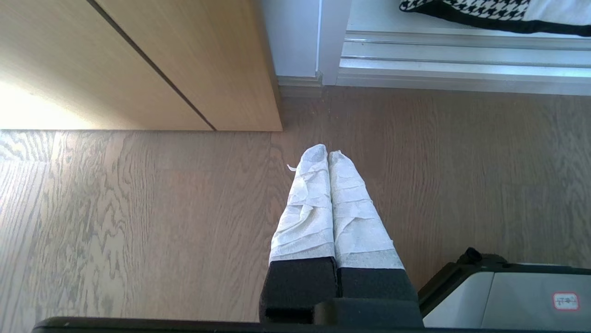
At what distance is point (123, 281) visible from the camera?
68.9 cm

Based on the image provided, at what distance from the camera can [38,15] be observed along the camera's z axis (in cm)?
34.0

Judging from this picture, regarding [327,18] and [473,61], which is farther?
[473,61]

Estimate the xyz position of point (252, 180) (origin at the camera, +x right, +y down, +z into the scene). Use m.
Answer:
(-0.104, 0.025, 0.732)

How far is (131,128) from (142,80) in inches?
11.24

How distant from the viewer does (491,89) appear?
0.755 m

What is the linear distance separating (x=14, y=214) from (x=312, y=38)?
812mm

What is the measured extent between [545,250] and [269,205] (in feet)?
2.129

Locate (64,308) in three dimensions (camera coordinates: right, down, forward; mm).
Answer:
(-525, 316, 683)

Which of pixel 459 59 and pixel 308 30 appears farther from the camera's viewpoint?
pixel 459 59

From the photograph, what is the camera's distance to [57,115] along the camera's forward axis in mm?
646

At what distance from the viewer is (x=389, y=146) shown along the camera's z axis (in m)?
0.745

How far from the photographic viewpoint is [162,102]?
56.6 cm

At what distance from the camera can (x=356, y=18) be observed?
2.363 ft

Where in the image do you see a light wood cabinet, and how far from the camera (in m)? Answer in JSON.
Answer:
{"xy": [161, 60], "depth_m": 0.424}

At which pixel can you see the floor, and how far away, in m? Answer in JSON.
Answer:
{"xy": [138, 207], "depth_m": 0.718}

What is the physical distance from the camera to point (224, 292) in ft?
2.233

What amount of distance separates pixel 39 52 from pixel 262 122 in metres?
0.385
